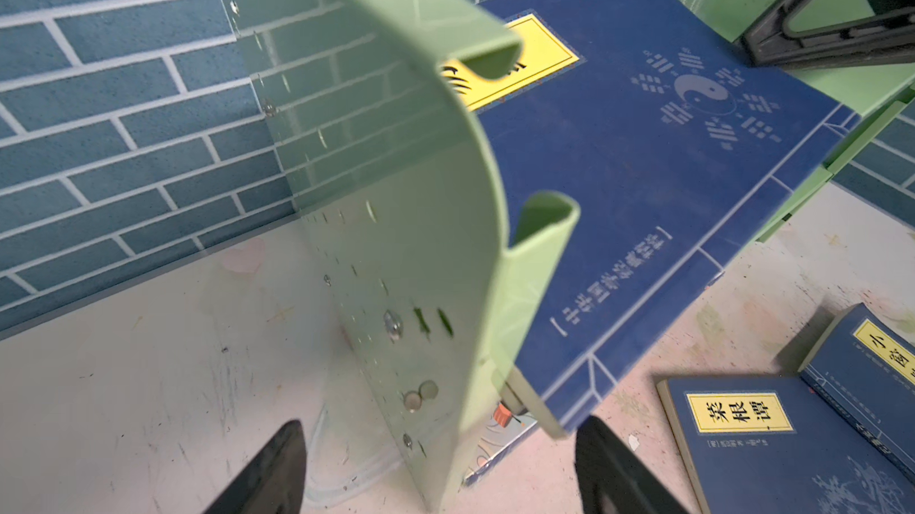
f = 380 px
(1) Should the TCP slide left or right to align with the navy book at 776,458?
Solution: right
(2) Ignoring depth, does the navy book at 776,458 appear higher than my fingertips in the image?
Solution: no
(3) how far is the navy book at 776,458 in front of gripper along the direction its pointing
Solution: 0.145 metres
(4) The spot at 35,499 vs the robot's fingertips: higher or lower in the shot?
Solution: lower
